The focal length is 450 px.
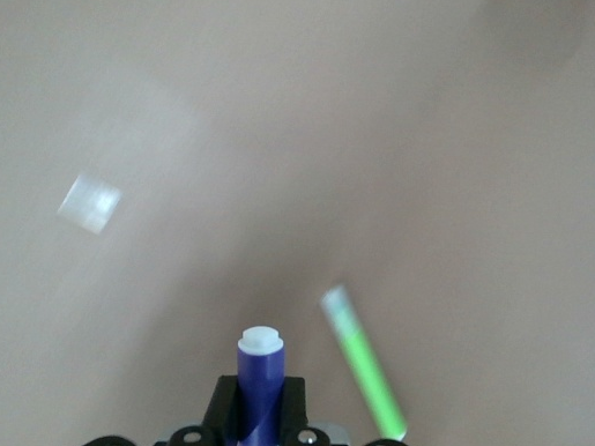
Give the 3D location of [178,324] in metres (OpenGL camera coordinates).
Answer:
(-0.083, -0.070, -0.307)

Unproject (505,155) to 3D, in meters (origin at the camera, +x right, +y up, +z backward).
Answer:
(0.170, 0.055, -0.371)

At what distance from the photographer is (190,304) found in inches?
12.15

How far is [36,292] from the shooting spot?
28.3cm

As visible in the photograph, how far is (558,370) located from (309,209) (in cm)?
27.0

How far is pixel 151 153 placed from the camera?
299 mm

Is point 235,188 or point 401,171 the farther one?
point 401,171

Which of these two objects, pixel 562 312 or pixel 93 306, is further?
pixel 562 312

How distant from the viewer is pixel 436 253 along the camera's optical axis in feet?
1.171

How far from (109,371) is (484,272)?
0.297 meters

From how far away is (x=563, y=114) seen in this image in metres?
0.384

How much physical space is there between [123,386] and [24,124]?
183mm

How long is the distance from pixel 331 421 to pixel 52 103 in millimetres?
296

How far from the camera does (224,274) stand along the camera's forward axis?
1.031ft

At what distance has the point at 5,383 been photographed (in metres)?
0.279

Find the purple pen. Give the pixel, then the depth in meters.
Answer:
[259, 370], 0.146 meters

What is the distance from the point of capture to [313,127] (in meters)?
0.327

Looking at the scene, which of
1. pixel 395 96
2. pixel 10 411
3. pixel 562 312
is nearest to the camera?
pixel 10 411
